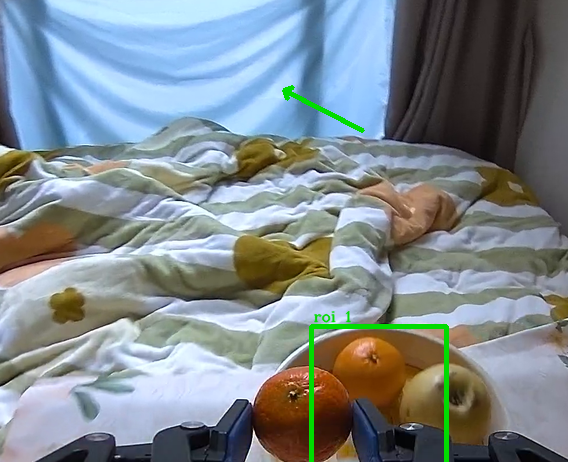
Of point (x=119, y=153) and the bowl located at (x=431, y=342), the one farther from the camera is point (x=119, y=153).
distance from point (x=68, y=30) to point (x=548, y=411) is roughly 156.1 centimeters
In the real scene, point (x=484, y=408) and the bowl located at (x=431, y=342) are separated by 9.1 centimeters, point to point.
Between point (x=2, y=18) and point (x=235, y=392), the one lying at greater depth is point (x=2, y=18).
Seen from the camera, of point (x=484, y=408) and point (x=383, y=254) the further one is point (x=383, y=254).
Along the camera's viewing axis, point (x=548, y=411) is 31.6 centimeters out.
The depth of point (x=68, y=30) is 121.0 centimeters.
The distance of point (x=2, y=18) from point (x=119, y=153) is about 63.7 centimeters.
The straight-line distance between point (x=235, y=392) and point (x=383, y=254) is 51.5 centimeters.
